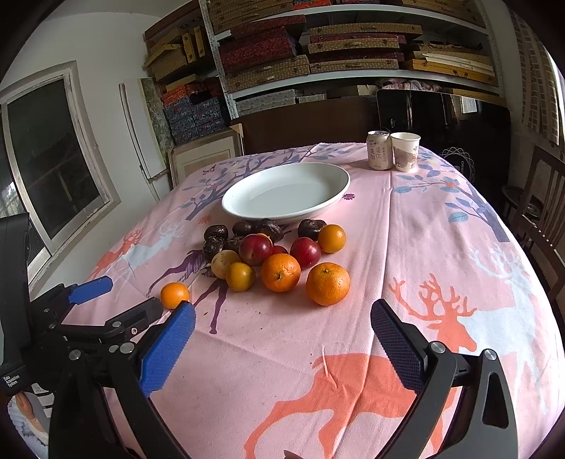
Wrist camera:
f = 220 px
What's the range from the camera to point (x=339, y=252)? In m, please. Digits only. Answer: 0.286
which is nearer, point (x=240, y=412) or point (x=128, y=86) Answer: point (x=240, y=412)
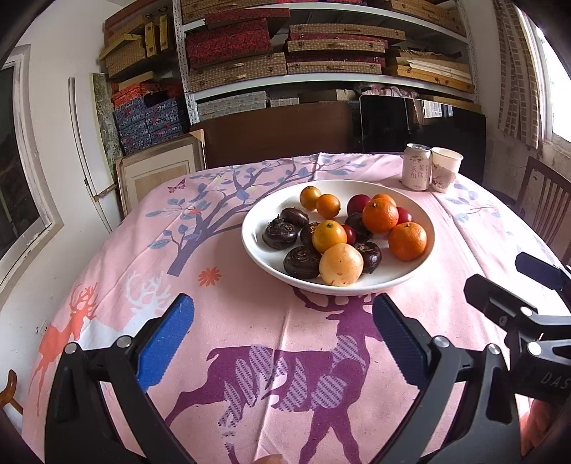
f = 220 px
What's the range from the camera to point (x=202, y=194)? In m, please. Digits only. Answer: 0.480
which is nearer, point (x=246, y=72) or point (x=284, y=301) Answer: point (x=284, y=301)
